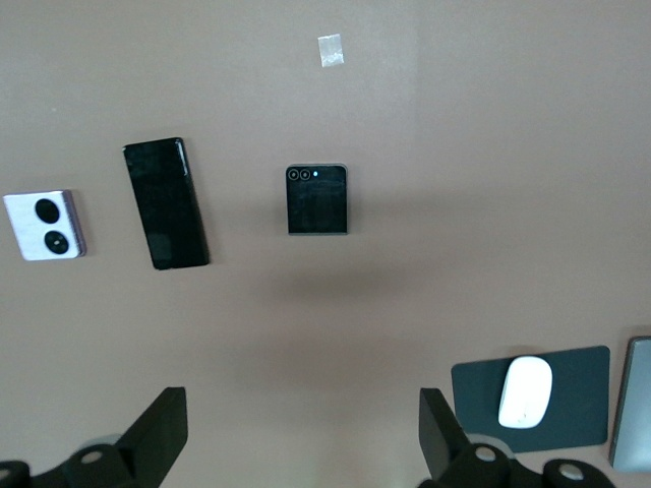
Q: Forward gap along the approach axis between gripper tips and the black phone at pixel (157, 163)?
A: 0.310 m
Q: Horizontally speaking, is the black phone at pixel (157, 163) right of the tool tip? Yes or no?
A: No
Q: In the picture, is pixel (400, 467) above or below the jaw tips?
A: Below
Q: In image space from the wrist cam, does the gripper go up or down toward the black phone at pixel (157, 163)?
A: Up
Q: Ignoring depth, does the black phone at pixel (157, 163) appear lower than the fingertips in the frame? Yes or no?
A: No
